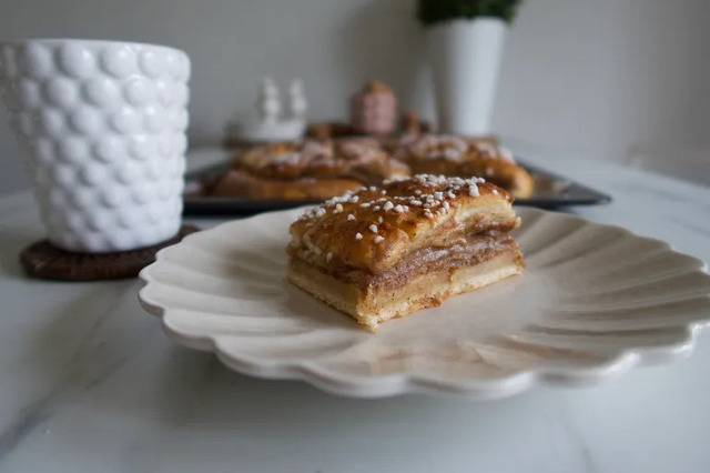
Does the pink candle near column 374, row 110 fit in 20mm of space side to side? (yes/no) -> no
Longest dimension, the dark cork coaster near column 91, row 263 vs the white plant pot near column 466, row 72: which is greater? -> Size-wise, of the dark cork coaster near column 91, row 263 and the white plant pot near column 466, row 72, the bigger one is the white plant pot.
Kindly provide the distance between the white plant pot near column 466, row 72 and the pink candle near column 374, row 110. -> The pink candle near column 374, row 110 lies at a distance from the white plant pot near column 466, row 72 of about 126mm.
